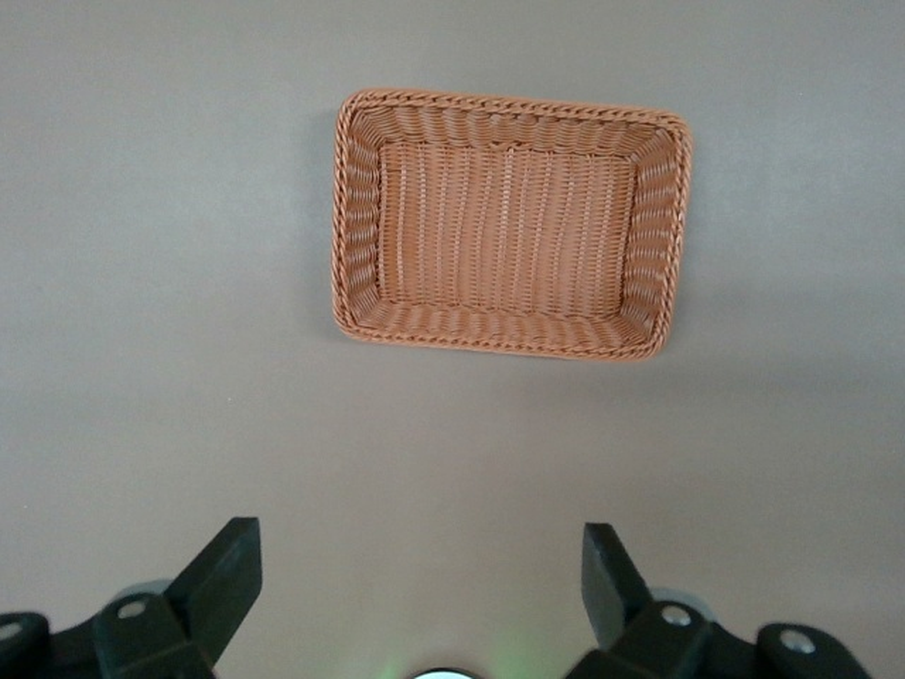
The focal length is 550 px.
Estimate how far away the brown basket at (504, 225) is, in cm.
54.1
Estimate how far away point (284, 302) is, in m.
0.616
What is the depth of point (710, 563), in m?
0.667
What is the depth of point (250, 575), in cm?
14.4
